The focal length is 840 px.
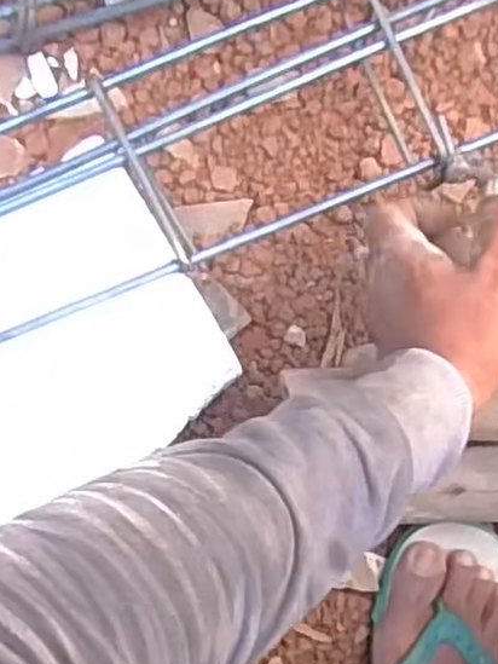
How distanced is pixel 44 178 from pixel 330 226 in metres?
0.22

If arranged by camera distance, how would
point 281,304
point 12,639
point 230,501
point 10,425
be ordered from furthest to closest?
point 281,304
point 10,425
point 230,501
point 12,639

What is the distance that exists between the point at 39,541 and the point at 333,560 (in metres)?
0.14

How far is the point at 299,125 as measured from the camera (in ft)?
2.15

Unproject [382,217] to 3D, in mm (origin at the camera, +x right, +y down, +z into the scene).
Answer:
(78, -67, 502)

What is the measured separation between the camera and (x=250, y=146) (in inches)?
25.60

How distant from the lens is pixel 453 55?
2.158 ft

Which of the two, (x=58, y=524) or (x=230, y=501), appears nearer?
(x=58, y=524)

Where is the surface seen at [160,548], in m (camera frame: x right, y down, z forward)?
(-0.033, 0.081, 0.308)

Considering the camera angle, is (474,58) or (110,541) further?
(474,58)

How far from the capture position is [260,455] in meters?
0.36

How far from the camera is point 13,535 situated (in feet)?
0.96

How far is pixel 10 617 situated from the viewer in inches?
10.54

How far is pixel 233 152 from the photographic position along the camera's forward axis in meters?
0.65

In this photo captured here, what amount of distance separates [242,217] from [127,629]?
41.0 cm

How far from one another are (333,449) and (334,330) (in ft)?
0.92

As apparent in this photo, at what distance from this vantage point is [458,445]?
0.42 metres

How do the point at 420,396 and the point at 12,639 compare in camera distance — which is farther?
the point at 420,396

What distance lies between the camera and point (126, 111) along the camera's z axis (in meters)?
0.65

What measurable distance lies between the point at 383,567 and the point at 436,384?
26.3 cm

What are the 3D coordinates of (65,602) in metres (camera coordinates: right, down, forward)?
(-0.062, 0.092, 0.279)

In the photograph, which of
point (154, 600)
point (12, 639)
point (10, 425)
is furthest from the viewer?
point (10, 425)

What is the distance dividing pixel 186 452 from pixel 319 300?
0.994 feet
